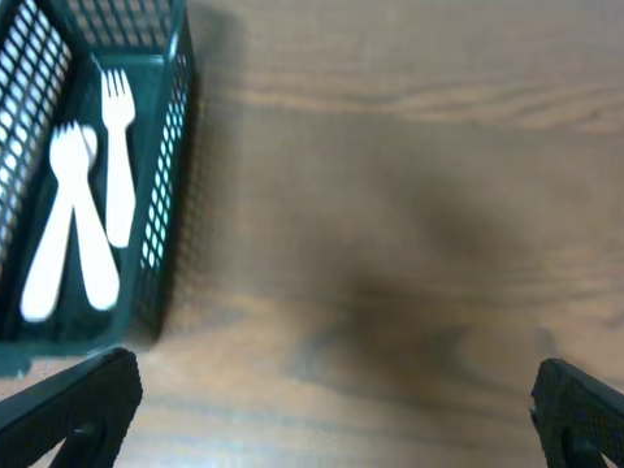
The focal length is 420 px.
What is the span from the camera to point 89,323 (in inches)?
11.25

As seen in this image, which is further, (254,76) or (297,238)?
(254,76)

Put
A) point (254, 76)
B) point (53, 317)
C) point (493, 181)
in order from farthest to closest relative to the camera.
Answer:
point (254, 76)
point (493, 181)
point (53, 317)

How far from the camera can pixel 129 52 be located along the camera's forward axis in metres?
0.383

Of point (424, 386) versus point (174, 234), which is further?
point (174, 234)

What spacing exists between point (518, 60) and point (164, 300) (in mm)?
384

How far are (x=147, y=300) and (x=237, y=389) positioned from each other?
0.263 feet

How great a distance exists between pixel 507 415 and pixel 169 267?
250 millimetres

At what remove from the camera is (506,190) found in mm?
336

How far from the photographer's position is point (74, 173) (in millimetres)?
320

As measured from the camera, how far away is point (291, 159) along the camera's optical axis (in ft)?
1.142

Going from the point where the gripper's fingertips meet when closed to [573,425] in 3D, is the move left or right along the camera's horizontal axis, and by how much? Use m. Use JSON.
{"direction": "right", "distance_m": 0.045}

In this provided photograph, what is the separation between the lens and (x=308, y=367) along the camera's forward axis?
28.0 centimetres

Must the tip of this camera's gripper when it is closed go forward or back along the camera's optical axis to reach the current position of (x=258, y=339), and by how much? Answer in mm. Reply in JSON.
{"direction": "forward", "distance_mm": 193}

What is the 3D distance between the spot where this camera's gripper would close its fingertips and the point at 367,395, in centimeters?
19.3

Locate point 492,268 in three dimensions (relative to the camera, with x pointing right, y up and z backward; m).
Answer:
(0.135, -0.026, -0.308)

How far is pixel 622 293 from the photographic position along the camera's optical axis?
299mm

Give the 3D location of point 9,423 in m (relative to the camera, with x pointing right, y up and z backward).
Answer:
(-0.046, -0.029, -0.066)

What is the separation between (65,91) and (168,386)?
25.9 cm

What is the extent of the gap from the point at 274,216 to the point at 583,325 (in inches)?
9.35

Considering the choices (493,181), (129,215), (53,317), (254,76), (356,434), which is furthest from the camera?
(254,76)

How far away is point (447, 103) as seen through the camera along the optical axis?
374mm

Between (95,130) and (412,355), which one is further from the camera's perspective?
(95,130)

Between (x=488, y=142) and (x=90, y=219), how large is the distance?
32.3cm

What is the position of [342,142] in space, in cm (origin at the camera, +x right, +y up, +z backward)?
(2.6, 7.7, -35.5)

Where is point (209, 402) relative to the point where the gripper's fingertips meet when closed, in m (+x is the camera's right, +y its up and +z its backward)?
(-0.069, -0.073, -0.176)

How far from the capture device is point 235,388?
275mm
